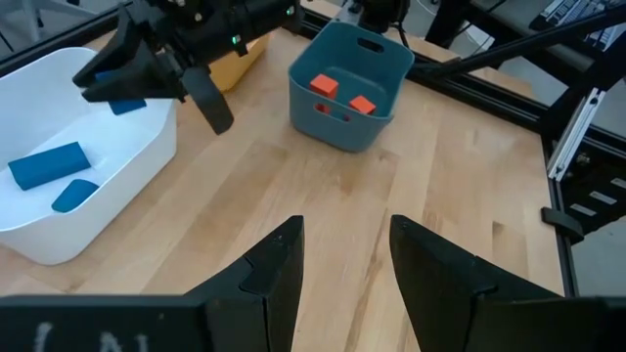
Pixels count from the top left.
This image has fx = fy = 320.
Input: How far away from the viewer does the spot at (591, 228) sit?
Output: 63.6 centimetres, roughly.
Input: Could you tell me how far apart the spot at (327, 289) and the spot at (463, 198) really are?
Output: I get 23.8 centimetres.
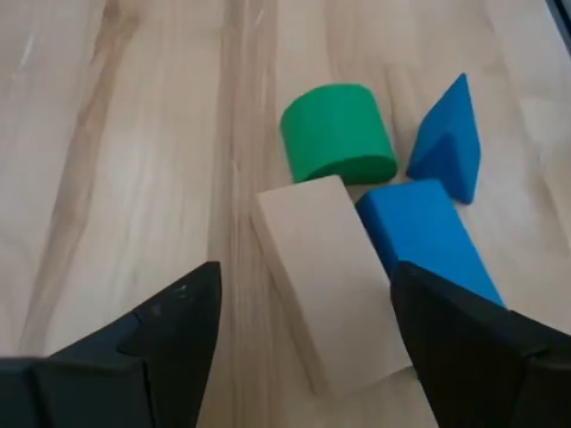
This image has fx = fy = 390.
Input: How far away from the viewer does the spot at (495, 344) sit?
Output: 6.6 centimetres, roughly.
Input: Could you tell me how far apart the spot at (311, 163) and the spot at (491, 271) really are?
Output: I get 7.7 centimetres.
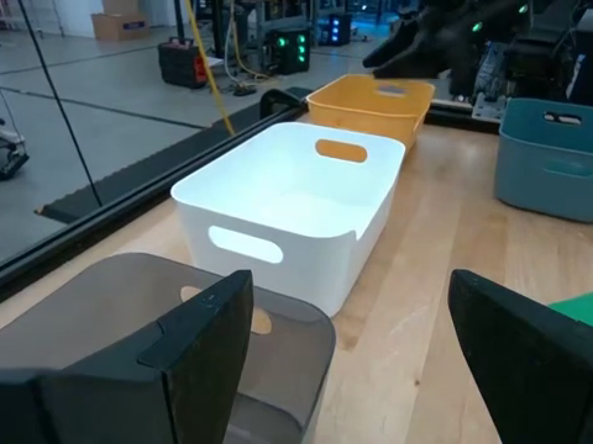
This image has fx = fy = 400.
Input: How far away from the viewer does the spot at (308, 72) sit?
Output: 462.2 centimetres, roughly.
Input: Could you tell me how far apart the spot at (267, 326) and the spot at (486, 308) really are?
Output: I get 13.3 centimetres.
